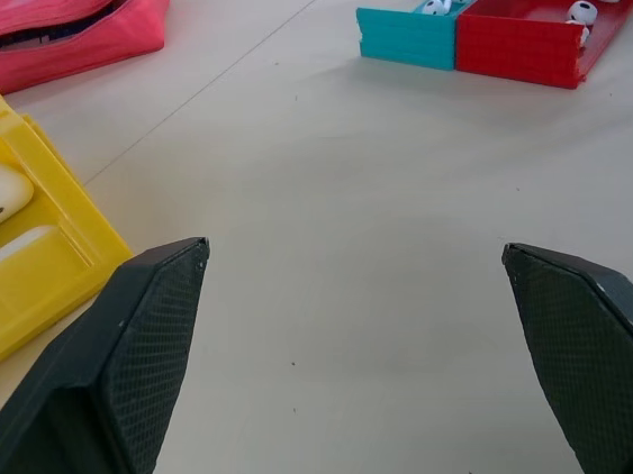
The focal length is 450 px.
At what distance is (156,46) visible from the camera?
1.464ft

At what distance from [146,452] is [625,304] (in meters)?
0.076

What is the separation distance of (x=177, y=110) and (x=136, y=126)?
3.4 cm

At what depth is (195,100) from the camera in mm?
365

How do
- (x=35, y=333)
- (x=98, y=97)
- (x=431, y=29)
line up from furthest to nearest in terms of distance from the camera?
(x=98, y=97), (x=431, y=29), (x=35, y=333)

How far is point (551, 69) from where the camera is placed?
23.9cm

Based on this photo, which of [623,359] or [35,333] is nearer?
[623,359]

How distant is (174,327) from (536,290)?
0.228 ft

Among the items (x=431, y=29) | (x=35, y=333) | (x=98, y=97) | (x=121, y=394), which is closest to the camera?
(x=121, y=394)

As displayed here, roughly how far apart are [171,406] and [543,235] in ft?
0.511

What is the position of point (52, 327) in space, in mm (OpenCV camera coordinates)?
(-112, 38, 188)

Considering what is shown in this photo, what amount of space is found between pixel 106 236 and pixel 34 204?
109 mm

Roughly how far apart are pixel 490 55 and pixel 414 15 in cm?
5.7

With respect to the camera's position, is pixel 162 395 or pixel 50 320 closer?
pixel 162 395

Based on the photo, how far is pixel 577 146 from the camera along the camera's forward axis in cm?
21.5

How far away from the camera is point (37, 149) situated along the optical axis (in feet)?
0.621

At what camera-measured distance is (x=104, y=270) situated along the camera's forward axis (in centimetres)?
18.6

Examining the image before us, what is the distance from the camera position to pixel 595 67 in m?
0.257

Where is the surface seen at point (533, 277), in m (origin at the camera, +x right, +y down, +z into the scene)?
(0.044, 0.008, 0.089)

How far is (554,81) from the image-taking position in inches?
9.55

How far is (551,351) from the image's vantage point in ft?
0.264

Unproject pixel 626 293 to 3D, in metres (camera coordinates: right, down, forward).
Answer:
(0.049, 0.009, 0.068)
